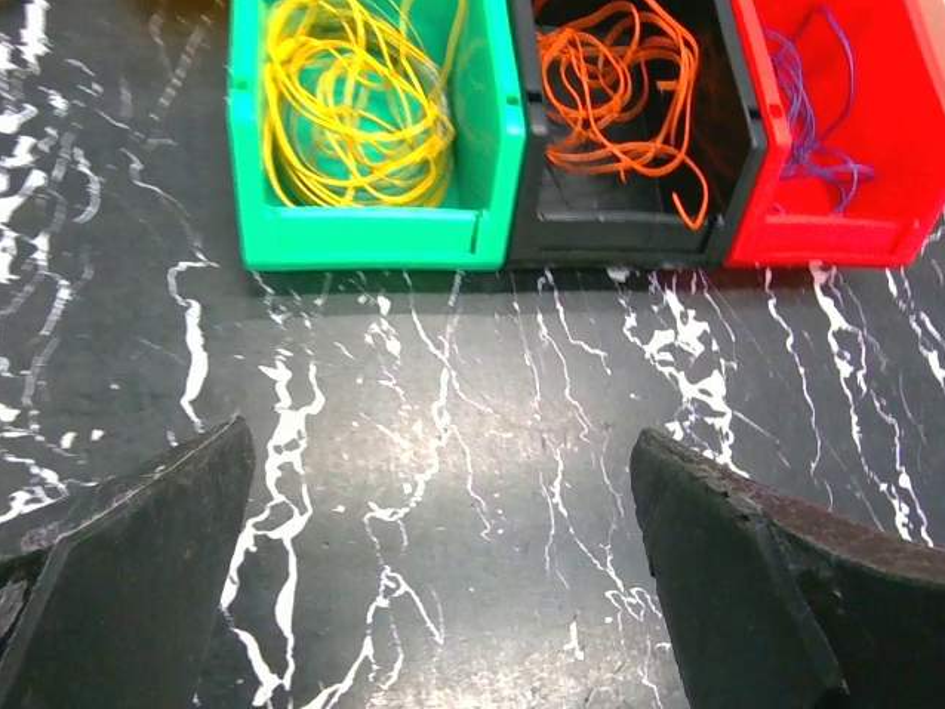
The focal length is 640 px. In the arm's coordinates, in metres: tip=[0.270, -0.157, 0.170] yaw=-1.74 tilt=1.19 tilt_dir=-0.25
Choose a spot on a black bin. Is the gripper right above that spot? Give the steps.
Black bin: at (596, 221)
Going straight down, the gripper lands at: (372, 497)
Error right in the picture ≈ 0.098 m
Error up in the picture ≈ 0.128 m
Picture right, in the arm's axes = (cos(yaw), sin(yaw)) = (cos(-1.74), sin(-1.74)) = (-0.168, -0.986)
Picture up, in the arm's axes = (-sin(yaw), cos(yaw)) = (0.986, -0.168)
Move = error right × picture right + error up × picture up = 0.098 × (-0.168, -0.986) + 0.128 × (0.986, -0.168) = (0.110, -0.118) m
Goal = tip + move = (0.270, -0.157) + (0.110, -0.118) = (0.380, -0.275) m
Distance to move = √(0.110² + (-0.118)²) = 0.161 m
Lined up (within 0.02 m)? 0.161 ≥ 0.02, so no
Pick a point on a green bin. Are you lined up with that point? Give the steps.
Green bin: at (452, 236)
Going straight down, the gripper lands at: (372, 497)
Error right in the picture ≈ 0.028 m
Error up in the picture ≈ 0.115 m
Picture right, in the arm's axes = (cos(yaw), sin(yaw)) = (cos(-1.74), sin(-1.74)) = (-0.168, -0.986)
Picture up, in the arm's axes = (-sin(yaw), cos(yaw)) = (0.986, -0.168)
Move = error right × picture right + error up × picture up = 0.028 × (-0.168, -0.986) + 0.115 × (0.986, -0.168) = (0.109, -0.047) m
Goal = tip + move = (0.270, -0.157) + (0.109, -0.047) = (0.379, -0.204) m
Distance to move = √(0.109² + (-0.047)²) = 0.119 m
Lined up (within 0.02 m)? 0.119 ≥ 0.02, so no
